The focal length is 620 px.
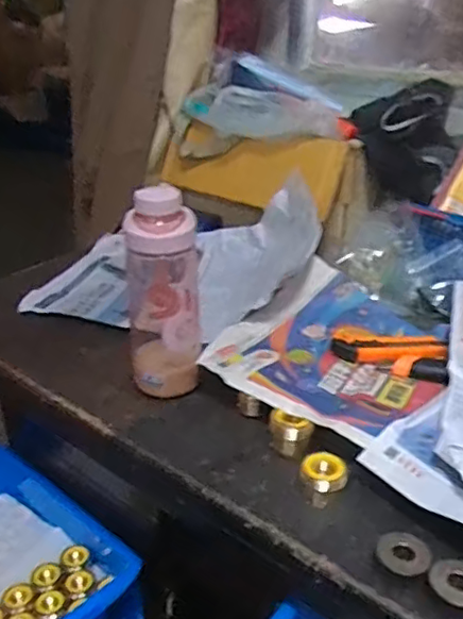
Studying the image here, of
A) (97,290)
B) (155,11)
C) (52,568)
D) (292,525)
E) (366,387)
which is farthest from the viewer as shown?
(155,11)

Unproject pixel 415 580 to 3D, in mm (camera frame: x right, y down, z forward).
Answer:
(135, 198, 453)

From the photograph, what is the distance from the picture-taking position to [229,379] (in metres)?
0.62

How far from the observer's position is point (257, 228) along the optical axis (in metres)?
0.93

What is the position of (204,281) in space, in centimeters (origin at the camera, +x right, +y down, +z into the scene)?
(-3.9, -4.0, 90.8)

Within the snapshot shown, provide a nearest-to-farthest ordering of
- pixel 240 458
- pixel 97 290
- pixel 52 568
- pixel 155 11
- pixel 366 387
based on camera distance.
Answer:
1. pixel 240 458
2. pixel 366 387
3. pixel 52 568
4. pixel 97 290
5. pixel 155 11

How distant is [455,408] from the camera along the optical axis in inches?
22.08

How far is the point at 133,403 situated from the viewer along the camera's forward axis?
2.105 ft

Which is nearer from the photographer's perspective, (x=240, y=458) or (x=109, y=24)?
(x=240, y=458)

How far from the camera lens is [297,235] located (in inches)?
33.17

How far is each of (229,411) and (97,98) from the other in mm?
672

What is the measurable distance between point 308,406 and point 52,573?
42.0 cm

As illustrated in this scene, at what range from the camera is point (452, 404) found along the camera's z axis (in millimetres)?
564

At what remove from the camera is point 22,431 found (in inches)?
33.14

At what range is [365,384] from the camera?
647 millimetres

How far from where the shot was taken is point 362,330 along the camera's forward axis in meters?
0.72

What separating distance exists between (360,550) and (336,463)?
74 millimetres

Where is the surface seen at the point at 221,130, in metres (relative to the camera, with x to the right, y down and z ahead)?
(-0.015, -0.262, 0.928)

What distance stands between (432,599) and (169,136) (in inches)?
33.35

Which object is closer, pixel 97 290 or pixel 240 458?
pixel 240 458

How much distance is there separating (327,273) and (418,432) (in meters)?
0.29

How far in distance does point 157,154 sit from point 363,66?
1.270 ft

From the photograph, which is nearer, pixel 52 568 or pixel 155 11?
pixel 52 568
